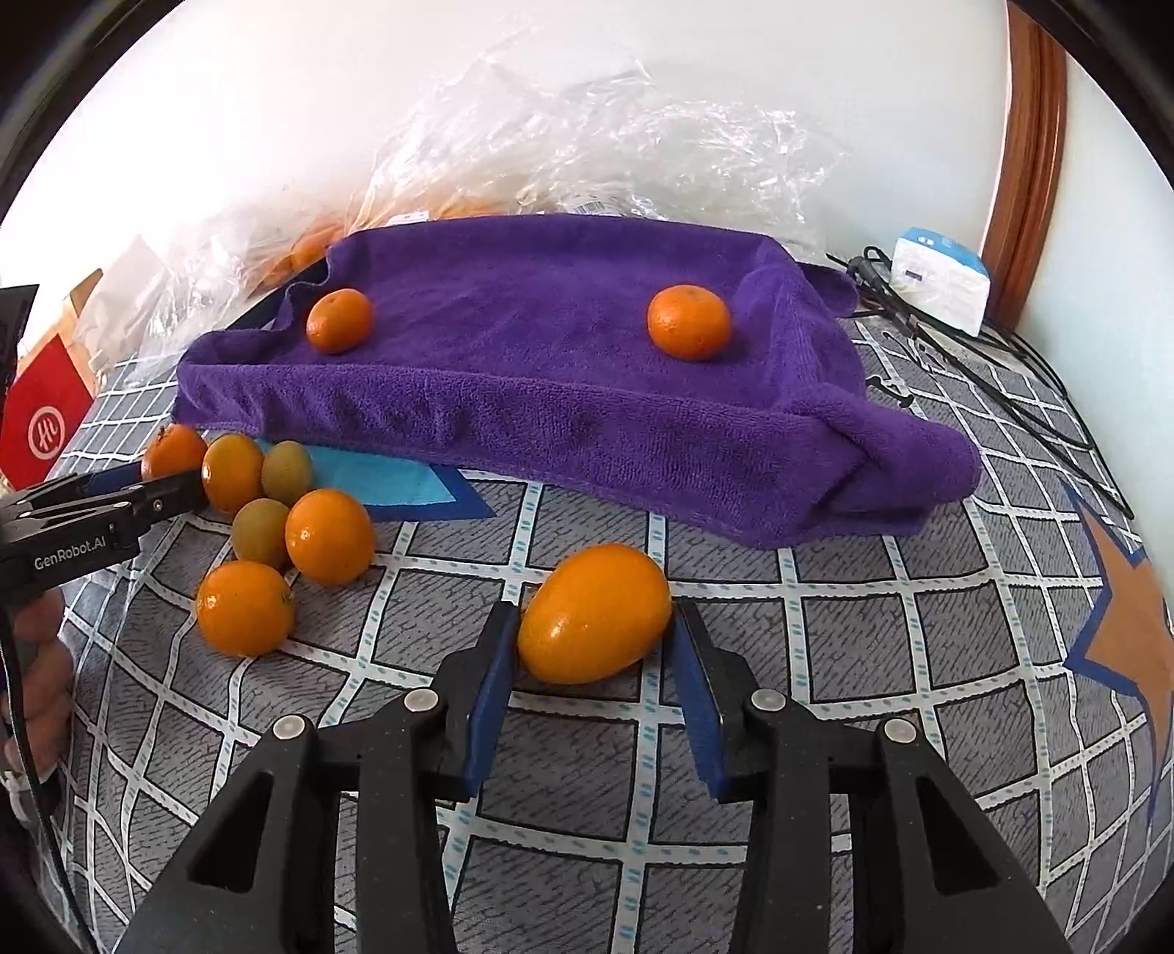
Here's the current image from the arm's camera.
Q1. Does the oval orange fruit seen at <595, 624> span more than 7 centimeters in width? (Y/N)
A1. N

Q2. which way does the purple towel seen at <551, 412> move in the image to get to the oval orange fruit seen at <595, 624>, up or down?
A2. Down

